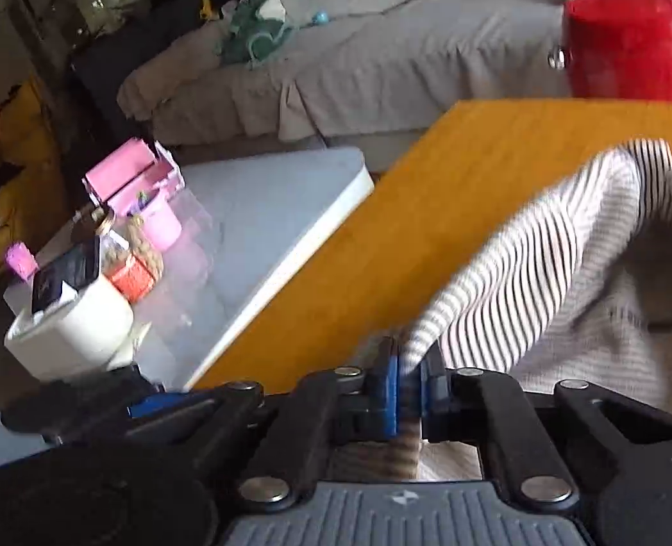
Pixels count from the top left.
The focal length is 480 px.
Estimate how far point (354, 284) lies from point (158, 56) in the physical scene. (in inches) Use a full sentence.
distance from point (158, 56) to point (354, 284) is roughly 91.8 inches
Point (299, 165) and point (354, 284): which of them is farther from the lens? Use a full sentence.
Comparing how far point (299, 165) and point (354, 284) are from the camera, the farther is point (299, 165).
Point (100, 85) or point (387, 163), which one's closer? Use a full sentence.
For point (387, 163) versus point (100, 85), closer to the camera is point (387, 163).
Can you tell me which is farther away, point (536, 191) or point (158, 56)? Use a full sentence.
Of the pair point (536, 191) and point (158, 56), the one farther out is point (158, 56).
I'm wondering how far point (536, 191) is from point (387, 163). (in inches) Use a full sentence.
A string stretched from point (387, 163) to point (536, 191) would measure 43.1 inches.
